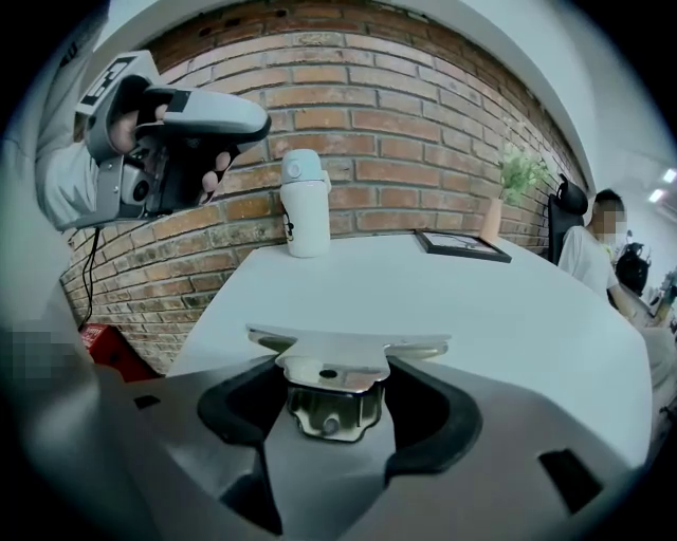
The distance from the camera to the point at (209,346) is 118mm.
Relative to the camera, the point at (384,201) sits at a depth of 356mm.
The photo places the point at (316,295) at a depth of 187mm.
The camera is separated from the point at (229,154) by 101mm.
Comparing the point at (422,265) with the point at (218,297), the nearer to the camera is the point at (218,297).
